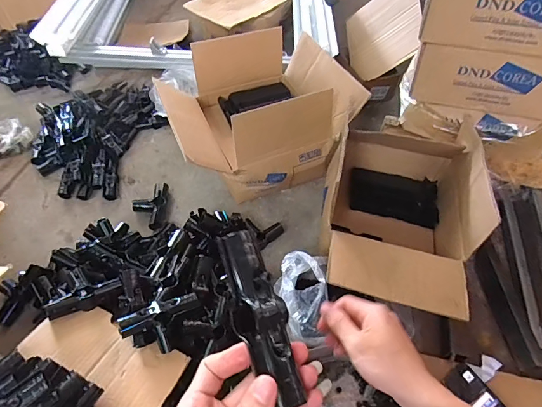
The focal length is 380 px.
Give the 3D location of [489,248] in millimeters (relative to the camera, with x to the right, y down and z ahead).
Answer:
(523, 109, 917)

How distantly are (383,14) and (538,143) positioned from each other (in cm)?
71.3

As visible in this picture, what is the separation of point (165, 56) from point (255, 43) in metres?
0.300

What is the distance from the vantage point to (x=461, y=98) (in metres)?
0.857

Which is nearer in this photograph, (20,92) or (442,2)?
(442,2)

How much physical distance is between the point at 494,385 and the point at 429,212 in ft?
1.380

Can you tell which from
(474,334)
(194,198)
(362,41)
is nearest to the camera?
(474,334)

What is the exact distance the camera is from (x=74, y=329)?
63.7cm

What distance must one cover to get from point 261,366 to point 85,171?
90.3cm

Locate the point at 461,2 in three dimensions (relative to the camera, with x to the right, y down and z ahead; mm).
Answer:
(355, -374, 725)

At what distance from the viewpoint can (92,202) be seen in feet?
3.182

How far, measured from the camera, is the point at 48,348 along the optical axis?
59.9 centimetres

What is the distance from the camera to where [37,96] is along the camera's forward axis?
1.257m

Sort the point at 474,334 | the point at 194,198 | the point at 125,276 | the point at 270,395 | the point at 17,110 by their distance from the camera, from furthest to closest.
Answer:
1. the point at 17,110
2. the point at 194,198
3. the point at 474,334
4. the point at 125,276
5. the point at 270,395

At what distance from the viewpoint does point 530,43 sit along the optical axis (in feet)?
2.421

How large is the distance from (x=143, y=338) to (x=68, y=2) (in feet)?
3.612

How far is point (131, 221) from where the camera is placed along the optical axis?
0.940 metres

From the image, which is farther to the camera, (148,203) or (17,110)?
(17,110)

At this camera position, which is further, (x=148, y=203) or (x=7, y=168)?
(x=7, y=168)

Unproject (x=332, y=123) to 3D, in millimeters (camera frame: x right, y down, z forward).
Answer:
(162, -210, 1002)

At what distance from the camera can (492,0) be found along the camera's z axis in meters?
0.706

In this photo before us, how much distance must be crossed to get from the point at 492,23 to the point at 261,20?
2.910 feet

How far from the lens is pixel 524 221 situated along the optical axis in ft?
3.246
